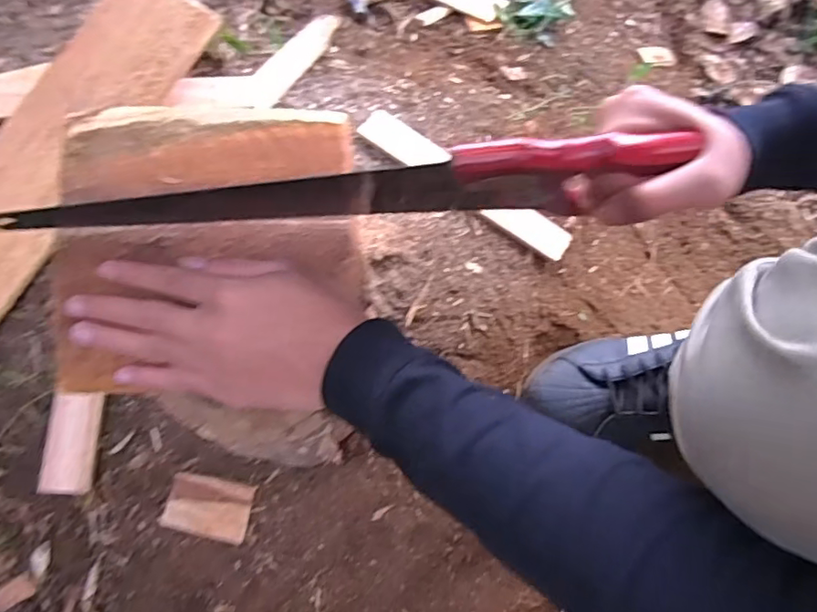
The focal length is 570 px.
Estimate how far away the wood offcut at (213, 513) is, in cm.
49.1
